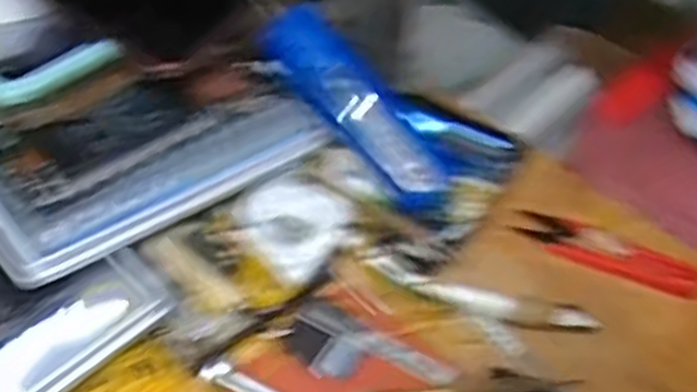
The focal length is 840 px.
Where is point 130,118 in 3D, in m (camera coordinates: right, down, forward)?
(-0.114, -0.041, 0.439)

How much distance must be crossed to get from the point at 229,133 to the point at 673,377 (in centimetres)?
25.8

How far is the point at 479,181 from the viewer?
487 millimetres

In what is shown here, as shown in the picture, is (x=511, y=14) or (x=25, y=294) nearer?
(x=25, y=294)

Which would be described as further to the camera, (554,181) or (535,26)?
(535,26)

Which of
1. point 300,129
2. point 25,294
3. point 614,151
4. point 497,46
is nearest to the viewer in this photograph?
point 25,294

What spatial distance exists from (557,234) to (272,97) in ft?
0.571

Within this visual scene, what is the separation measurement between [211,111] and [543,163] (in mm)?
195

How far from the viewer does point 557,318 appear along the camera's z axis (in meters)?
0.428

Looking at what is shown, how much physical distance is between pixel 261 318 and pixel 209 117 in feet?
0.363

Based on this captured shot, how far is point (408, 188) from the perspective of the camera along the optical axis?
47.3 cm

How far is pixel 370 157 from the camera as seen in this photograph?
0.476m

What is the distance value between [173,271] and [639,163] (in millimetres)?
303

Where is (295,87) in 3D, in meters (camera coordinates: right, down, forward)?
(-0.030, -0.060, 0.472)

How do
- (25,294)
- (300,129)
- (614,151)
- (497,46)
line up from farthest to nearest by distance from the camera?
(497,46), (614,151), (300,129), (25,294)

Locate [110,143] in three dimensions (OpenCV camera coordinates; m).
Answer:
(-0.124, -0.027, 0.434)

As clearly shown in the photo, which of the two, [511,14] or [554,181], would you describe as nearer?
[554,181]

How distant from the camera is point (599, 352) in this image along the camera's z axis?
423mm

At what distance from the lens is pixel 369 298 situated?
1.416 feet

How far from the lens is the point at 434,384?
15.74 inches

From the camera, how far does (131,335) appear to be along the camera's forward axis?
15.65 inches

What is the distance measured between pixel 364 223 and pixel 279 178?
0.054 m

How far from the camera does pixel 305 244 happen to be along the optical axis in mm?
438
